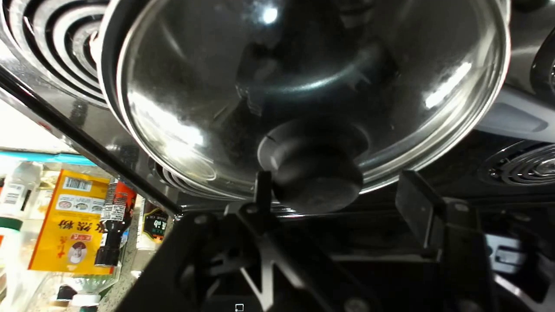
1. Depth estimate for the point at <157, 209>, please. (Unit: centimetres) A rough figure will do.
67 centimetres from the camera.
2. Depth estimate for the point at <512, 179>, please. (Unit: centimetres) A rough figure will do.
48 centimetres from the camera.
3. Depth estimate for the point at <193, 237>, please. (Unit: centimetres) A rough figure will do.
10 centimetres from the camera.
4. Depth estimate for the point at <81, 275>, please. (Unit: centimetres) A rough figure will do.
53 centimetres from the camera.
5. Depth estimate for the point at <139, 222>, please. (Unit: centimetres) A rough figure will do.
65 centimetres from the camera.
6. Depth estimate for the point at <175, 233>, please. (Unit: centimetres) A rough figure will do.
10 centimetres from the camera.
